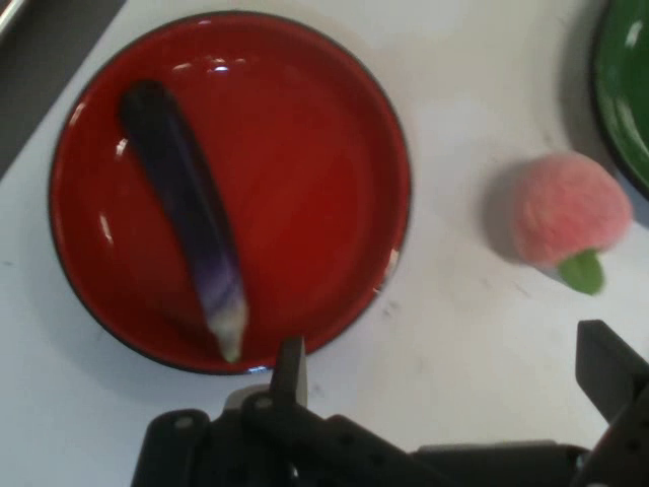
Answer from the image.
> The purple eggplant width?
Roughly 0.037 metres.
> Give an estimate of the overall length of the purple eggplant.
Around 0.183 metres, longest side.
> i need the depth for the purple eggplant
Around 0.403 metres.
